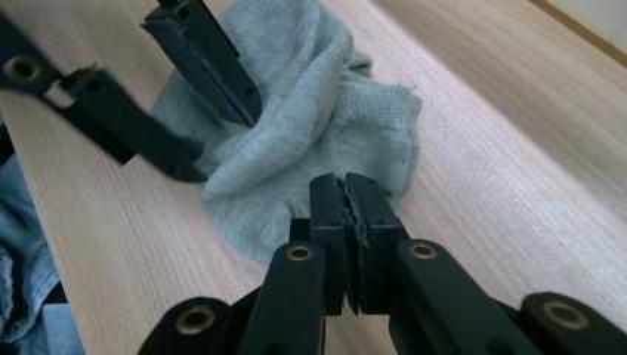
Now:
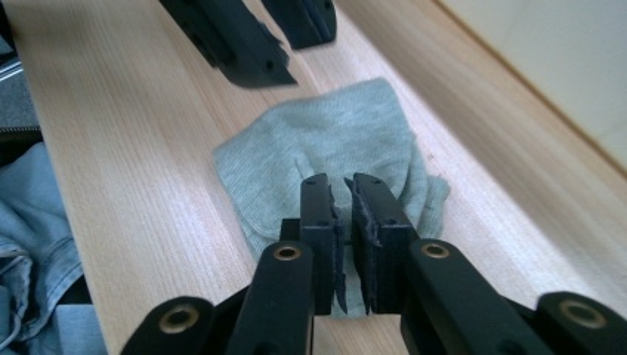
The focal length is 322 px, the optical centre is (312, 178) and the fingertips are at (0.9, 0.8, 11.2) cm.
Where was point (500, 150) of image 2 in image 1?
[495, 70]
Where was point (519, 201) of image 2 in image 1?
[520, 125]
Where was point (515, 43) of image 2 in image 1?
out of view
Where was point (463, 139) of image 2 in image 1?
[450, 63]
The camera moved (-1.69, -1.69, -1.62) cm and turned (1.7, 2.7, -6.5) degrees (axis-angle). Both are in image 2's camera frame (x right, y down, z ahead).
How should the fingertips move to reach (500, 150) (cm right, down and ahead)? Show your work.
In image 1: (495, 70)
Lens distortion: small
Corrected for the turn = (495, 70) rotated by (-1.7, -2.7, 6.5) degrees = (484, 103)
Disparity in y = 103 - 150 = -47 px
Pixels from centre = 103 - 178 = -75 px
Depth = (focal length · move down - pixels from centre · move ahead) / disparity = (322 · (-1.69) - (-75) · (-1.62)) / (-47) = (-544.18 - 121.5) / (-47) = -665.68 / (-47) = 14.2 cm
Right of the camera = (x - centre x) · depth / focal length = (500 - 312) · 14.2 / 322 = 8.3 cm
Down from the camera = (y - centre y) · depth / focal length = (150 - 178) · 14.2 / 322 = -1.2 cm
Offset = (right, down, depth) - fingertips = (8.3, -1.2, 14.2) - (0.9, 0.8, 11.2) = (7.4, -2.0, 3.0) cm
Would closing now pinch that exact spot? no
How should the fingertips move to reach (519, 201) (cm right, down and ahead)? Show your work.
In image 1: (520, 125)
Lens distortion: small
Corrected for the turn = (520, 125) rotated by (-1.7, -2.7, 6.5) degrees = (502, 158)
Disparity in y = 158 - 201 = -43 px
Pixels from centre = 158 - 178 = -20 px
Depth = (focal length · move down - pixels from centre · move ahead) / disparity = (322 · (-1.69) - (-20) · (-1.62)) / (-43) = (-544.18 - 32.4) / (-43) = -576.58 / (-43) = 13.4 cm
Right of the camera = (x - centre x) · depth / focal length = (519 - 312) · 13.4 / 322 = 8.6 cm
Down from the camera = (y - centre y) · depth / focal length = (201 - 178) · 13.4 / 322 = 1.0 cm
Offset = (right, down, depth) - fingertips = (8.6, 1.0, 13.4) - (0.9, 0.8, 11.2) = (7.7, 0.2, 2.2) cm
Would closing now pinch that exact spot? no
